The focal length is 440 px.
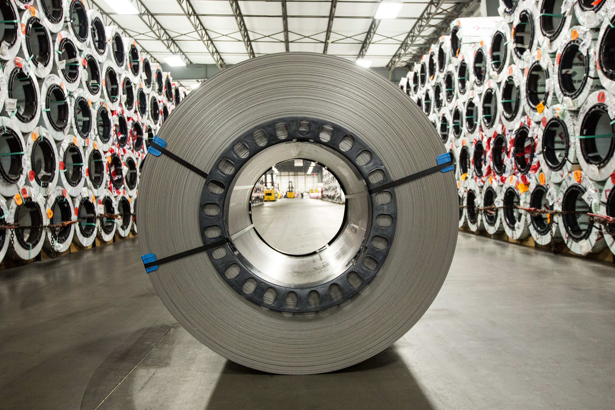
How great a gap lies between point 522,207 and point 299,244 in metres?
3.21

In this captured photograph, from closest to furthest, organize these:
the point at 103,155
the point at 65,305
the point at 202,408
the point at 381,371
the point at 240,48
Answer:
the point at 202,408 < the point at 381,371 < the point at 65,305 < the point at 103,155 < the point at 240,48

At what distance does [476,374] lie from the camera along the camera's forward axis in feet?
6.38

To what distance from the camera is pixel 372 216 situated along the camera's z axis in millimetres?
1804

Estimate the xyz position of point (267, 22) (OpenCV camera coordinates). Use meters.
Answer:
(-1.30, -5.94, 14.17)

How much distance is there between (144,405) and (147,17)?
46.7 feet

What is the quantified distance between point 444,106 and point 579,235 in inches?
213

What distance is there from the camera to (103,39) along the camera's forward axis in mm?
7659

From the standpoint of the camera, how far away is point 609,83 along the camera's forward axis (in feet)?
14.5

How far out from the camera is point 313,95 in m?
1.82

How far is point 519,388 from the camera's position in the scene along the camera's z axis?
181 cm

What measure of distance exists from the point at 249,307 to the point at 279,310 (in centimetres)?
13

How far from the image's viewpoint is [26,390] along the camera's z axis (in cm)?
184

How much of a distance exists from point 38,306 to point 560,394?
11.0 ft

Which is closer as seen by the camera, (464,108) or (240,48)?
(464,108)

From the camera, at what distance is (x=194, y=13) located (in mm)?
13146

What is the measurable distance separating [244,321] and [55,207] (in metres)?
5.71

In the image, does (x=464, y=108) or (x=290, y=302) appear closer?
(x=290, y=302)

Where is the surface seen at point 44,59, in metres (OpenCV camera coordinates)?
(-3.55, -1.97, 5.84)

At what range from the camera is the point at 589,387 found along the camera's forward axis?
181cm

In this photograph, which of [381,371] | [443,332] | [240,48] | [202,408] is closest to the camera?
[202,408]

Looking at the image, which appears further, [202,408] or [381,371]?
[381,371]

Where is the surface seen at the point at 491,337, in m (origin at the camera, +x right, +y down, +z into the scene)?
(1.01, 0.73, 2.44)
